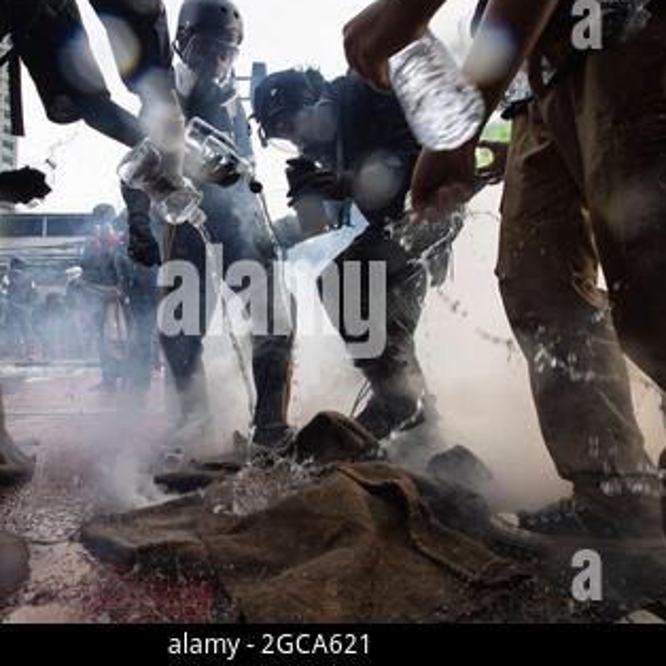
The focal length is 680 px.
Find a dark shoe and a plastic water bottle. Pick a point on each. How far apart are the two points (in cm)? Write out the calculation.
Dark shoe: pixel (577, 527), depth ≈ 114.1 cm
Plastic water bottle: pixel (435, 96), depth ≈ 85.5 cm
Difference in the image plane ≈ 69.6 cm
Depth difference = 114.1 - 85.5 = 28.6 cm
Distance = √(difference in the image plane² + depth difference²) = √(69.6² + 28.6²) = 75.2 cm
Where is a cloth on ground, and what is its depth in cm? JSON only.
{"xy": [321, 550], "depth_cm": 106.6}
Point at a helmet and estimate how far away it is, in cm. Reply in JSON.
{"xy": [285, 98], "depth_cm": 224.7}
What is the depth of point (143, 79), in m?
1.56
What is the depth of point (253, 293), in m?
2.15
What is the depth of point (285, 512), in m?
1.15
